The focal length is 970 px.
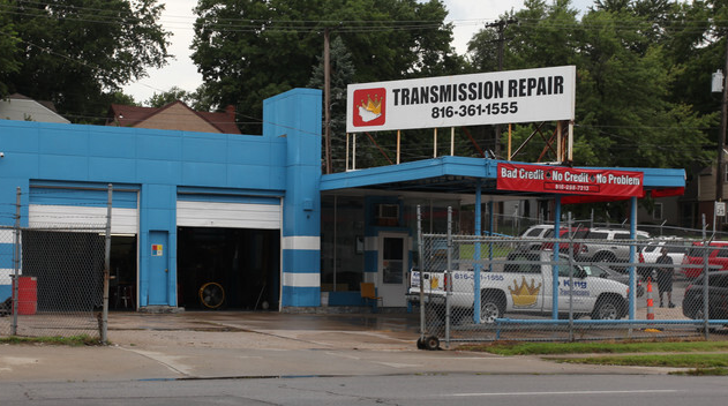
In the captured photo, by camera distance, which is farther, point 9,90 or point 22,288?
point 9,90

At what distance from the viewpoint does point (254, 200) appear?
28887 millimetres

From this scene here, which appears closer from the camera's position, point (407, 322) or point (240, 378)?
point (240, 378)

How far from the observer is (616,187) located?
26.3 meters

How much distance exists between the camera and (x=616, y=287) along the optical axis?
2270cm

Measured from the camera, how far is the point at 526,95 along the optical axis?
2778cm

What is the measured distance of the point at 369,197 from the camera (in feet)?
98.1

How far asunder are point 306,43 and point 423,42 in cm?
1192

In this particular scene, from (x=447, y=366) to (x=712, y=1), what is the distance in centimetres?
6960

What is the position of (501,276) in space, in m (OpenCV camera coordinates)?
(2.90, 1.55, 20.69)

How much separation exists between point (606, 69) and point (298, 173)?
3509cm

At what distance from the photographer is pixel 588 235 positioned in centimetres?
3875

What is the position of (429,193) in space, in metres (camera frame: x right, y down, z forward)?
(2.01, -0.30, 29.89)

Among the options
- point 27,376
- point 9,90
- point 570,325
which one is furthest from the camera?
point 9,90

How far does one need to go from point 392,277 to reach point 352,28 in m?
35.8

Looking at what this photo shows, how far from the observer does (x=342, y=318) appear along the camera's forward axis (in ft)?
87.8

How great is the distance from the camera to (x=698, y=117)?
237 ft

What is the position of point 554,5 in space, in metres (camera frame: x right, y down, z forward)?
(12.37, -12.88, 63.48)

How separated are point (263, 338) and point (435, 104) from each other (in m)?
11.4

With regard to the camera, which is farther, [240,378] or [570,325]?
[570,325]

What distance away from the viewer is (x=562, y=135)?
2820 cm

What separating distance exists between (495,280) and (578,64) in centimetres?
4159

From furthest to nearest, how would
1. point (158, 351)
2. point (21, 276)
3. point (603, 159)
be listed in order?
point (603, 159)
point (21, 276)
point (158, 351)
